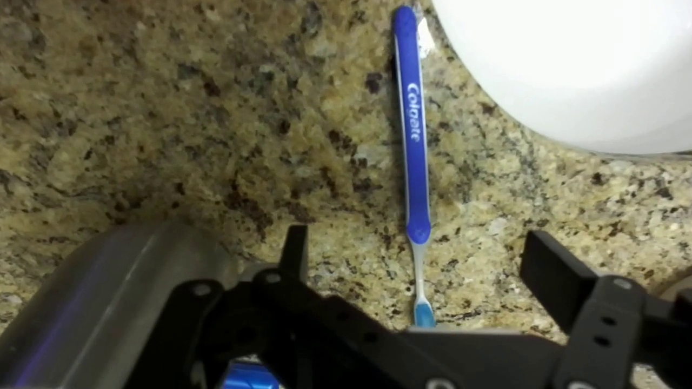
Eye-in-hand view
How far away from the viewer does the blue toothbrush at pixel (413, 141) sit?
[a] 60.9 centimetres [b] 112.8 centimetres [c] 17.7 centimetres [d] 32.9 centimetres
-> c
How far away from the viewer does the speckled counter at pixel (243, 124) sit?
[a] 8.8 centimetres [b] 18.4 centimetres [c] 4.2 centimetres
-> b
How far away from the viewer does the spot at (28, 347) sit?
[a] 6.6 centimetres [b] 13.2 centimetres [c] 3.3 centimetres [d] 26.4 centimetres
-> b
